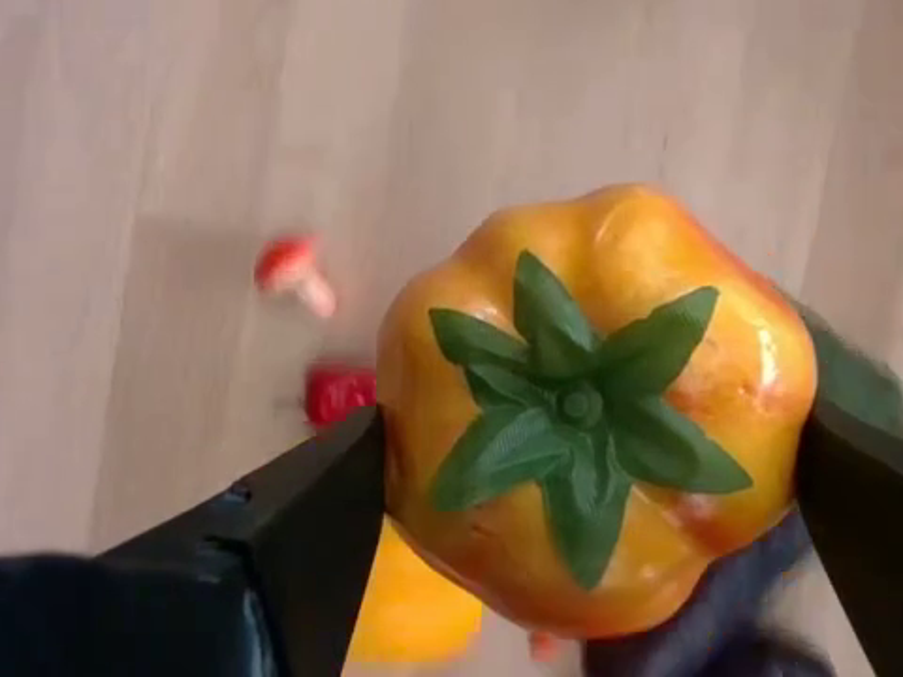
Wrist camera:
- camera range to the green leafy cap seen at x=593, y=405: 9.3 centimetres
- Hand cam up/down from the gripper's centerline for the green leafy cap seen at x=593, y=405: up
